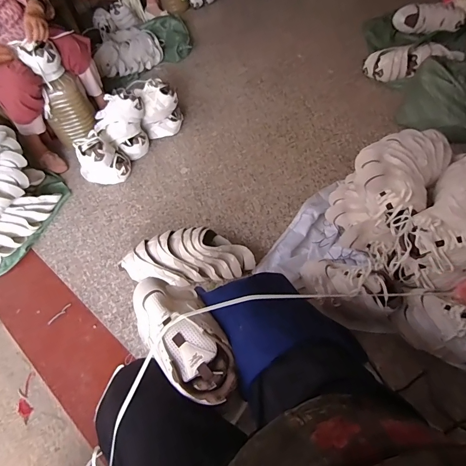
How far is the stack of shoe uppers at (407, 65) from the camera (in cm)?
146.0
